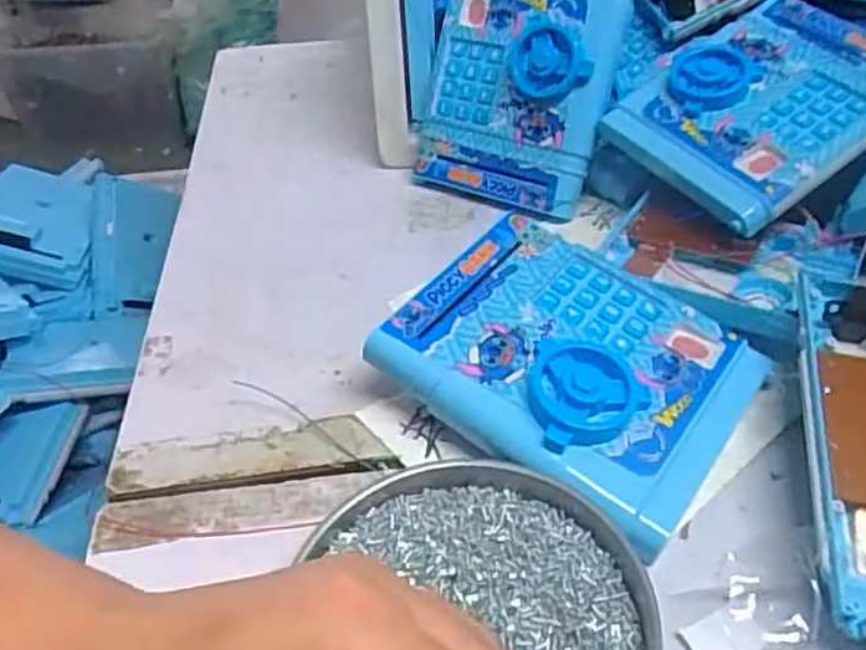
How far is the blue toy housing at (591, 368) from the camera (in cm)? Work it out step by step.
Opposite edges: (425, 283), (710, 472)
True size ≈ 16.9 cm
Size in pixels = √((710 - 425)² + (472 - 283)²) = 342 px
Focal length ≈ 770 px
Distance = focal length · true size / size in pixels = 770 · 16.9 / 342 = 38.0 cm
